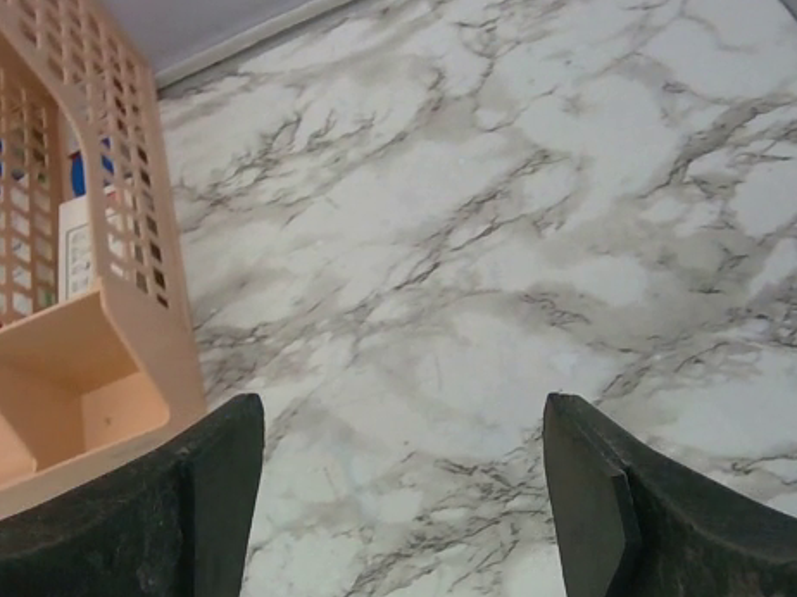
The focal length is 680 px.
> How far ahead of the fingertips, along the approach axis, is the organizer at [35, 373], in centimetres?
14.5
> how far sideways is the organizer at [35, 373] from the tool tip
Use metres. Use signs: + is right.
-0.218
